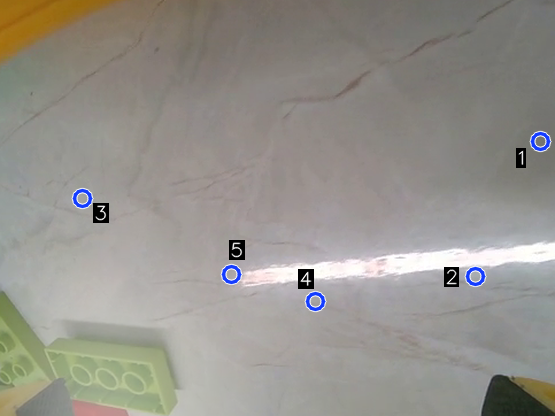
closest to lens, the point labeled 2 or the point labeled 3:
the point labeled 2
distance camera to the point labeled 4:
6.6 inches
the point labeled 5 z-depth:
6.9 inches
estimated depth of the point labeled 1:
4.9 inches
